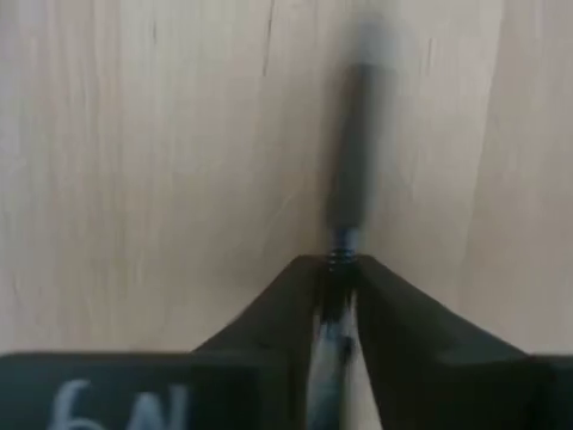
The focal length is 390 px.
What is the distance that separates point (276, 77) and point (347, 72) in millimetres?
15

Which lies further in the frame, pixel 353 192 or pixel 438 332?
pixel 353 192

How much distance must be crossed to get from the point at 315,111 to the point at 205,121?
2.4 centimetres

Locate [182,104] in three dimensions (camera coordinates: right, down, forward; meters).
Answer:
(-0.022, -0.023, 0.083)

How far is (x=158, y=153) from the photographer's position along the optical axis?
8.5cm

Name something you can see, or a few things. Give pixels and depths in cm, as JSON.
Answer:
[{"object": "small coil shows", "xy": [339, 253], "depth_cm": 9.2}, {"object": "pen", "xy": [355, 142], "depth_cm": 8.5}]

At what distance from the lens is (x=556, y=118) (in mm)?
85

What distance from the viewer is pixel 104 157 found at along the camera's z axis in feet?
0.279

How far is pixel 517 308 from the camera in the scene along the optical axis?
9.6cm

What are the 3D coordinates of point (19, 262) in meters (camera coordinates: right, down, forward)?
(-0.061, 0.011, 0.090)

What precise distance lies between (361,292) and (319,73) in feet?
0.164

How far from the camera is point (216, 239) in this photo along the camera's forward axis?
0.295ft

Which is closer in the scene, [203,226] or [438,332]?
[438,332]

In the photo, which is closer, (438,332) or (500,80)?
(438,332)

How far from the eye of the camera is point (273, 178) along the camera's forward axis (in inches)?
3.42

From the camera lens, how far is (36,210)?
0.088m

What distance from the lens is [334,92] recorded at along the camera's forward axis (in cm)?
8.2

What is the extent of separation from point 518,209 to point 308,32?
0.063m
